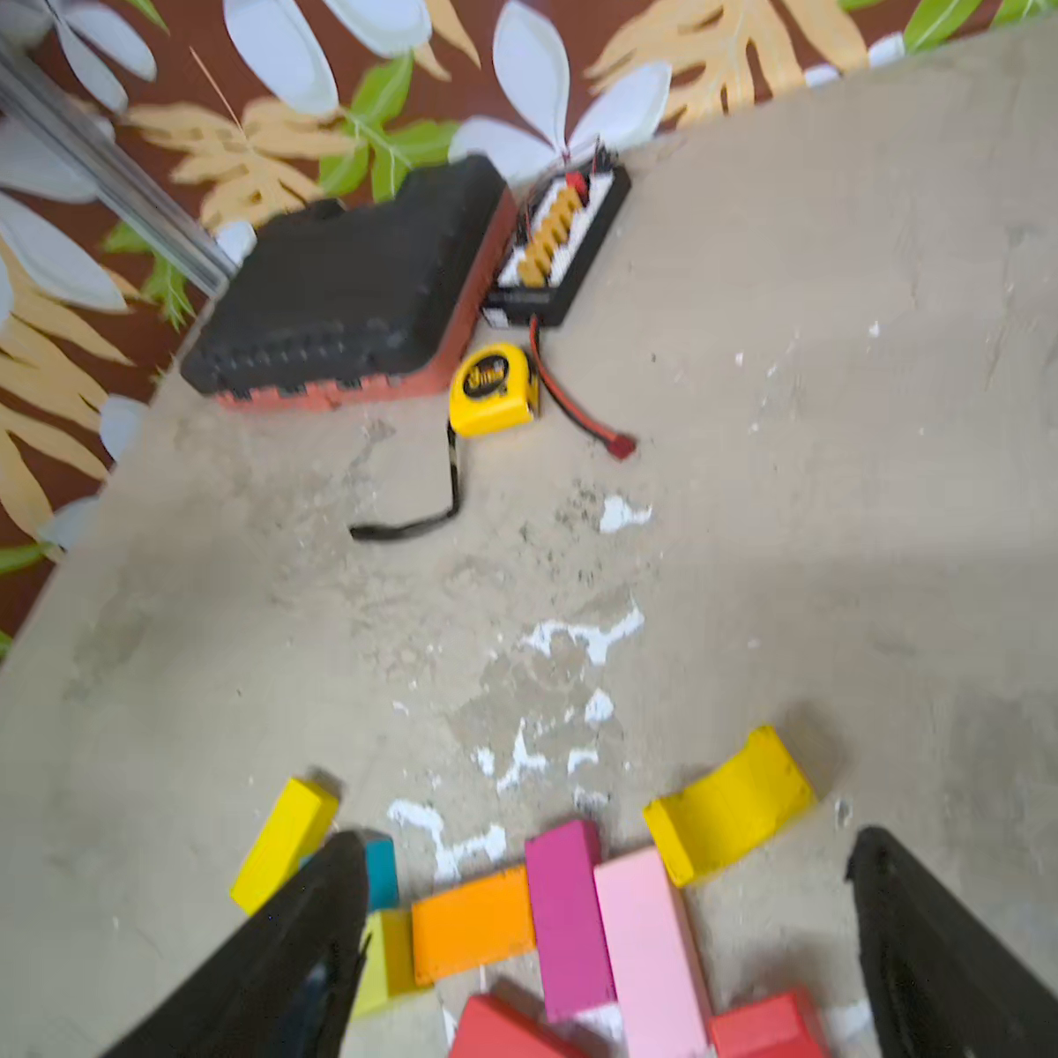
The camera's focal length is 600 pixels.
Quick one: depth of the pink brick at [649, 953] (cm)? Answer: 22.0 cm
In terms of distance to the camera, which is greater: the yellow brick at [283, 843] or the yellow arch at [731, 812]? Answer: the yellow brick
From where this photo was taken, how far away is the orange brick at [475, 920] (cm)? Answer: 24.8 cm
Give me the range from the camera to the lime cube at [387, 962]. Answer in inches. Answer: 9.4 in
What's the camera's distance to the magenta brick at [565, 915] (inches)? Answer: 9.3 in
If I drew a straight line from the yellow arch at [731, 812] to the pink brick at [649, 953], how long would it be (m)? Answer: 0.056 m
